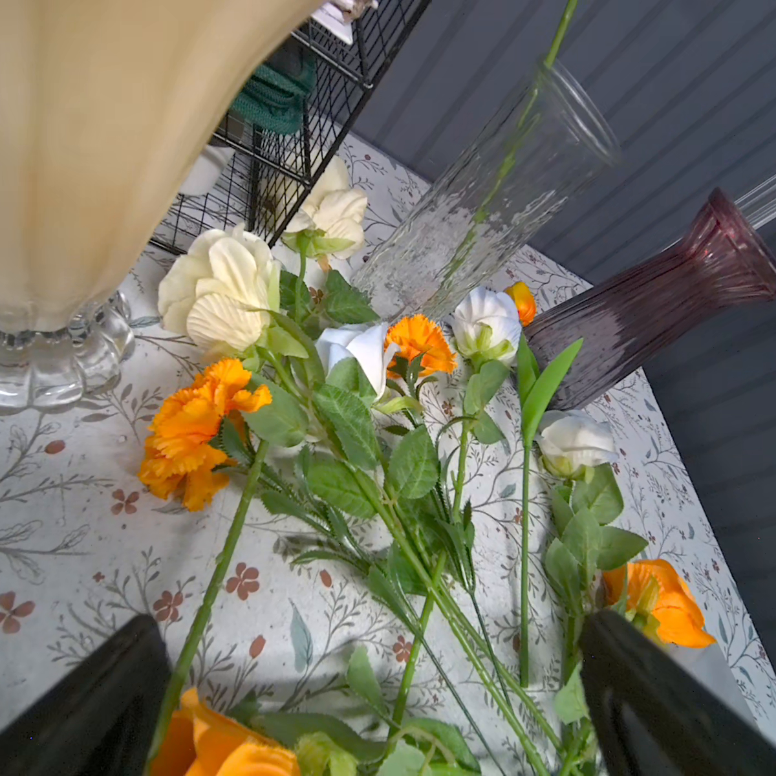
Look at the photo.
Which side of the stem at (x=264, y=445) are the gripper jaws on in the image, right or left?

Right

Which way, left or right, should the orange rose at (x=212, y=745) be dragged across the image to reach the orange marigold at (x=419, y=335)?

Right

Is the distance from the gripper's pointing line to the orange bloom at (x=182, y=459) more than 5 centimetres?

Yes

i need to know: does the orange rose at (x=212, y=745) go farther from the camera or closer to the camera when it's moved to the stem at (x=264, y=445)?

Farther

